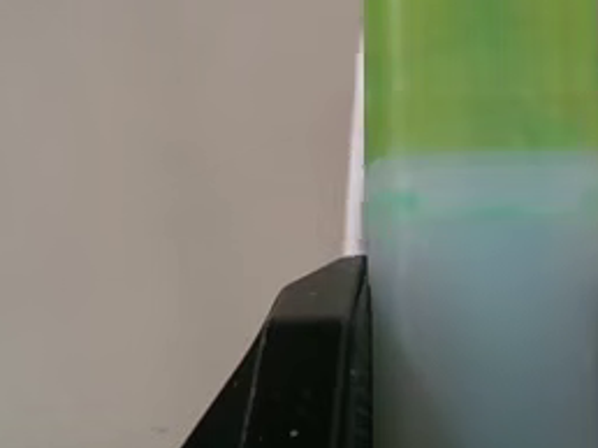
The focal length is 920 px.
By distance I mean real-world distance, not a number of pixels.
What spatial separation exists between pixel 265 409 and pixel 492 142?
37 millimetres

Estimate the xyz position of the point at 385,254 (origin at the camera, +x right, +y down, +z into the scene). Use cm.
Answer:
(0.9, 0.3, 8.9)

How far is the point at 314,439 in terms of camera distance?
0.219ft

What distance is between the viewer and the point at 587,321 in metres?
0.084

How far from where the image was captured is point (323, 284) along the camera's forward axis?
86 millimetres

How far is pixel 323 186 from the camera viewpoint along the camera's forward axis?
0.479ft

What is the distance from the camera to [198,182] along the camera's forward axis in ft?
0.499

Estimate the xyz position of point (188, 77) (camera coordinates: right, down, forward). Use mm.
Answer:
(-19, -25, 161)

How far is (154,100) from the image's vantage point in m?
0.160

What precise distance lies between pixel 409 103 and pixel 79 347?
7.6 centimetres

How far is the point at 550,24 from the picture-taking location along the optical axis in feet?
0.305

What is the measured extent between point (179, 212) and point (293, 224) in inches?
0.75

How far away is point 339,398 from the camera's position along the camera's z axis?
69mm

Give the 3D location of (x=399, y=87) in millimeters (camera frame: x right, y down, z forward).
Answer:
(10, -14, 93)

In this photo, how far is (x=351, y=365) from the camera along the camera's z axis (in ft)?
0.234

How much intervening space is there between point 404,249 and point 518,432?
20 mm

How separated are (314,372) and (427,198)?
25 mm
